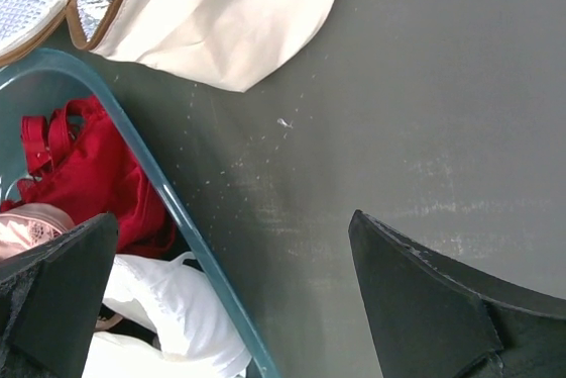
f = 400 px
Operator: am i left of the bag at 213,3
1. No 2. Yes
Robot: 1.
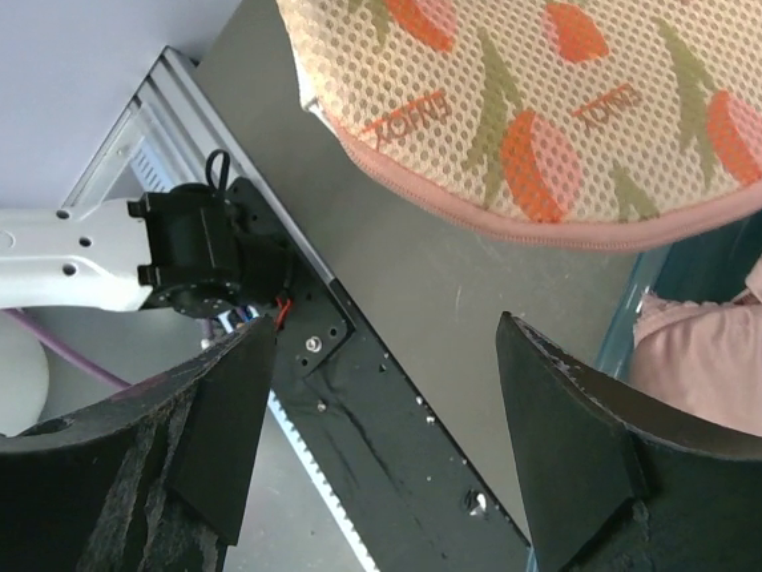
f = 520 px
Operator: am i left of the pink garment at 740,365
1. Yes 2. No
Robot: 1.
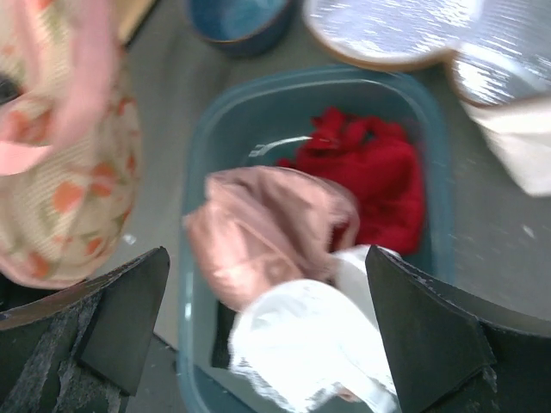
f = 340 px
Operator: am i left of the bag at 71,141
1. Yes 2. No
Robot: 2.
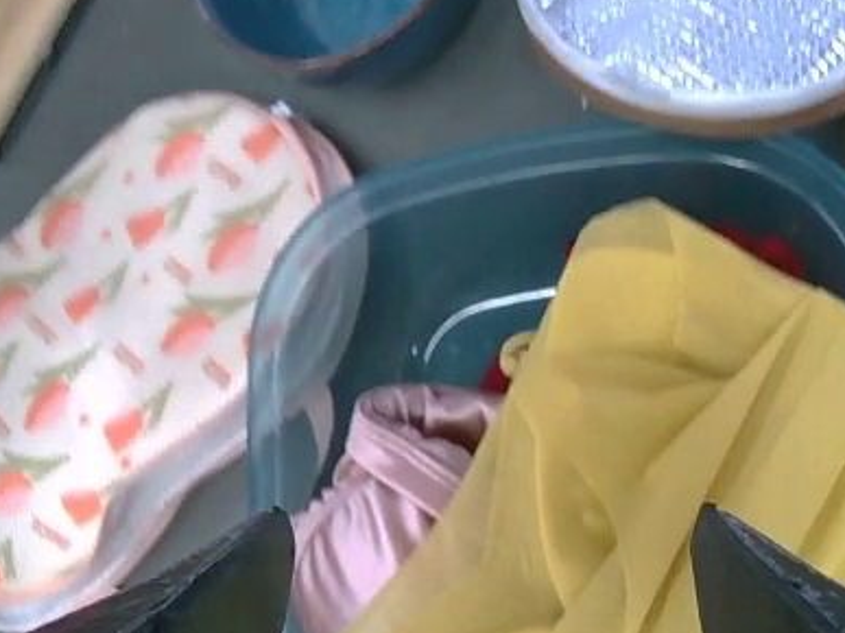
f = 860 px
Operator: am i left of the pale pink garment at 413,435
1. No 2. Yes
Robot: 1.
